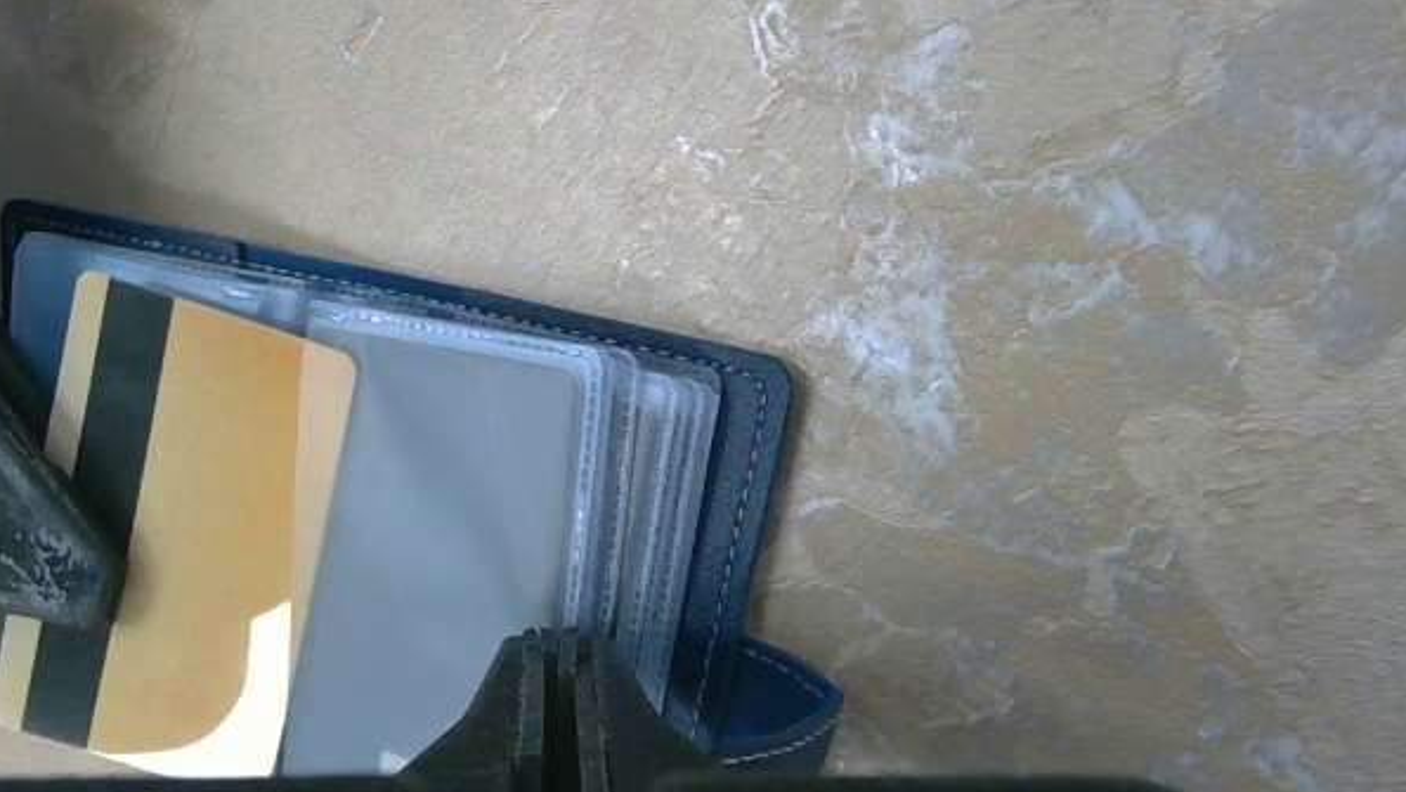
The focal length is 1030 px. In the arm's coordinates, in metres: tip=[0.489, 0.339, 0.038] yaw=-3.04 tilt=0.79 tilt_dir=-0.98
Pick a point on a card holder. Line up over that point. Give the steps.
Card holder: at (750, 703)
Spot straight below the gripper: (582, 599)
Offset right in the picture ≈ 0.022 m
Offset up in the picture ≈ -0.016 m
Picture right, in the arm's axes = (cos(yaw), sin(yaw)) = (cos(-3.04), sin(-3.04)) = (-0.995, -0.101)
Picture up, in the arm's axes = (-sin(yaw), cos(yaw)) = (0.101, -0.995)
Move = offset right * picture right + offset up * picture up = 0.022 * (-0.995, -0.101) + (-0.016) * (0.101, -0.995) = (-0.024, 0.014) m
Target = tip + move = (0.489, 0.339) + (-0.024, 0.014) = (0.465, 0.353) m
Length of the move = sqrt((-0.024)^2 + 0.014^2) = 0.028 m
Lined up before moving (within 0.02 m)? 0.028 >= 0.02, so no
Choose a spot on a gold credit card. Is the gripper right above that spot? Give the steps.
Gold credit card: at (202, 403)
Spot straight below the gripper: (582, 599)
Offset right in the picture ≈ -0.071 m
Offset up in the picture ≈ 0.026 m
Picture right, in the arm's axes = (cos(yaw), sin(yaw)) = (cos(-3.04), sin(-3.04)) = (-0.995, -0.101)
Picture up, in the arm's axes = (-sin(yaw), cos(yaw)) = (0.101, -0.995)
Move = offset right * picture right + offset up * picture up = -0.071 * (-0.995, -0.101) + 0.026 * (0.101, -0.995) = (0.073, -0.019) m
Target = tip + move = (0.489, 0.339) + (0.073, -0.019) = (0.562, 0.320) m
Length of the move = sqrt(0.073^2 + (-0.019)^2) = 0.075 m
Lined up (within 0.02 m)? 0.075 >= 0.02, so no
